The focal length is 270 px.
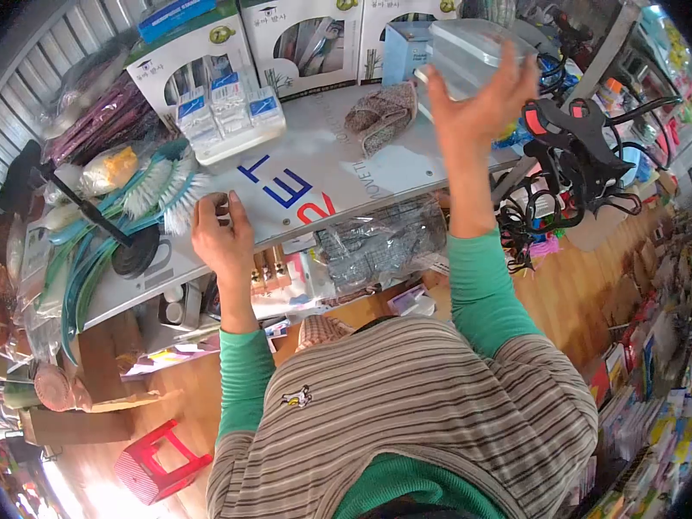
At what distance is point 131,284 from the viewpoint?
1.081 feet

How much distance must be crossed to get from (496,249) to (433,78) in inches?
8.53

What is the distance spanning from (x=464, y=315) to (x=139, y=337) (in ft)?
3.012

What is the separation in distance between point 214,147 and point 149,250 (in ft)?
0.634

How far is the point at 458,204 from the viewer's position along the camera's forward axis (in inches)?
11.01

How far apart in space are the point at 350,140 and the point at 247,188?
0.612ft

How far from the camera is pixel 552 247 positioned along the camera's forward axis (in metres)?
1.015

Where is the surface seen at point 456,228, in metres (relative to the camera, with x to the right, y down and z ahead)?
(0.134, -0.038, 0.302)

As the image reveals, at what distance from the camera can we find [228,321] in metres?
0.332

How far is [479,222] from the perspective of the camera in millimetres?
288

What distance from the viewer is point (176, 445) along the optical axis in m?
1.033

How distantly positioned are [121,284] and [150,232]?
0.109 meters

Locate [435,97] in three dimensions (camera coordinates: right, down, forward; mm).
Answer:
(88, -161, 217)

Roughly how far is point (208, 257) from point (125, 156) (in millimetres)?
247

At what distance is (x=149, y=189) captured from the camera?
1.056 ft

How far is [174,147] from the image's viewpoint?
360mm

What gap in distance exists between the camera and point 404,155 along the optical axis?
1.327 ft

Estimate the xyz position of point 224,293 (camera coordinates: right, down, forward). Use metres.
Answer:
(-0.162, 0.046, 0.327)
